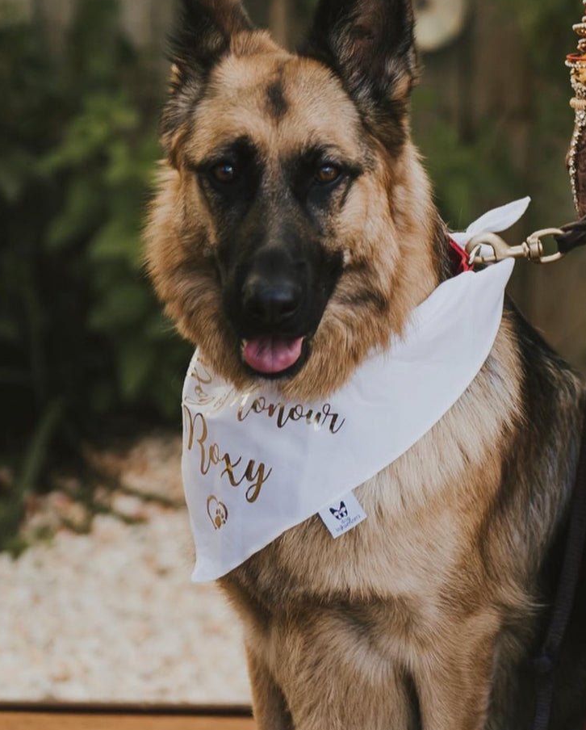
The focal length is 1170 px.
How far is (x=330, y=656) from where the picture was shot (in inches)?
70.7

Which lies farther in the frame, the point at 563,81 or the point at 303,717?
the point at 563,81

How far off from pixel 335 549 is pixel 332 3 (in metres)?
0.84

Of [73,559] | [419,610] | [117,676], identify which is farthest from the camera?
[73,559]

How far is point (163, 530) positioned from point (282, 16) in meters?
1.94

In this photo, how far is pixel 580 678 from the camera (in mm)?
1992

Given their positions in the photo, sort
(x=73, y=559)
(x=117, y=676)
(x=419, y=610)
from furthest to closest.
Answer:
1. (x=73, y=559)
2. (x=117, y=676)
3. (x=419, y=610)

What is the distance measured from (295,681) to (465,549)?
35 cm

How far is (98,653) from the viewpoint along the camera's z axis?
3.31 meters

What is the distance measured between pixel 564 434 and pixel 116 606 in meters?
1.99

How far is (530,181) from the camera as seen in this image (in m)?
4.49

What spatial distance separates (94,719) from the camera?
273 centimetres

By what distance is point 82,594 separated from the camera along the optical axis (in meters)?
3.65

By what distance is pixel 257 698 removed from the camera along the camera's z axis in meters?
1.99

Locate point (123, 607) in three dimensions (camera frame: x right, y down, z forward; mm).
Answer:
(-521, 743, 3597)

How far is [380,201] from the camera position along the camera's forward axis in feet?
5.99

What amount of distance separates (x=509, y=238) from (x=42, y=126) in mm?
1825

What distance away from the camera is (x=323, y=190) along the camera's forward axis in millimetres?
1804

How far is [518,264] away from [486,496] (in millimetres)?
2944

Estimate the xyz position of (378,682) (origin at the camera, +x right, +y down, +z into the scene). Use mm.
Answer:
(132, 490, 1807)

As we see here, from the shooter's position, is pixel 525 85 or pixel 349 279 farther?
pixel 525 85

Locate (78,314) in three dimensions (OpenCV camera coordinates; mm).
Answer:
(-840, -198, 4584)

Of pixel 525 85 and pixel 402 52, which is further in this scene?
pixel 525 85
